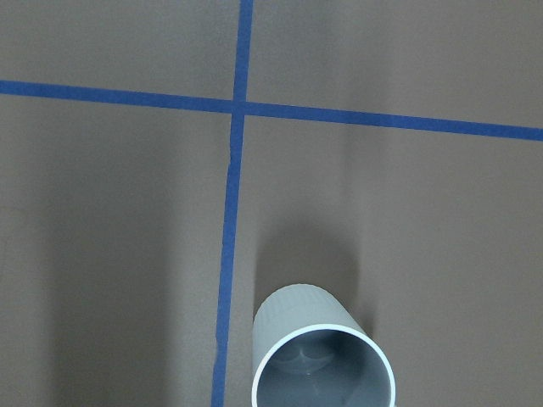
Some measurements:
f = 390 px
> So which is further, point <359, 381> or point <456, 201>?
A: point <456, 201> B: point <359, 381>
A: point <456, 201>
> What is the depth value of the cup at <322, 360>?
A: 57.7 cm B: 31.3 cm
B: 31.3 cm
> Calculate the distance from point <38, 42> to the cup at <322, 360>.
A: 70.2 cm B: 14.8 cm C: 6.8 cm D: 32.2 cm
D: 32.2 cm
